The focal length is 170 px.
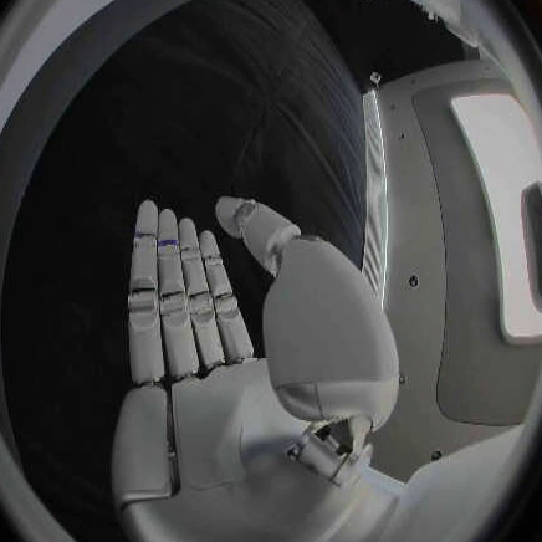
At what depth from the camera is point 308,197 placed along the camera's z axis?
1.007 meters

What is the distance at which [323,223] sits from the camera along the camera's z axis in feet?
3.663

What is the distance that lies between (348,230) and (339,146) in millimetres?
640

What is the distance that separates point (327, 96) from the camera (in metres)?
1.215

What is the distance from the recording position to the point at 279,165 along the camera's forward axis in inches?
32.71

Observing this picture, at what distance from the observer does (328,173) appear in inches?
46.04

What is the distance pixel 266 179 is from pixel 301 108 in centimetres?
61.9

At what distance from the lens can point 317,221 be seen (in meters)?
1.066

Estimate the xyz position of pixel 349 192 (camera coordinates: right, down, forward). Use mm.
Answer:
(755, -588, 1428)

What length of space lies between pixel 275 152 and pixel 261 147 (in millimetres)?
95

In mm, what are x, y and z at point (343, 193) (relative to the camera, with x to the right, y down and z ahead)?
(642, -535, 1334)

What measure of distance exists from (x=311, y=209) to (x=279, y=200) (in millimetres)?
284

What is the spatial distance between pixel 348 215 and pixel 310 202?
1.966 feet

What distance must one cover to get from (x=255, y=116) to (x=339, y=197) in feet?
2.895

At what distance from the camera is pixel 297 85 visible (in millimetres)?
920

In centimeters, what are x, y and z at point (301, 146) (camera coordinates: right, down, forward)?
(20.6, -63.8, 95.4)

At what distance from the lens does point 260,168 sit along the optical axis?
750 millimetres

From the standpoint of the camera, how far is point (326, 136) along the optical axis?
1161mm

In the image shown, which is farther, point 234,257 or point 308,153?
point 308,153
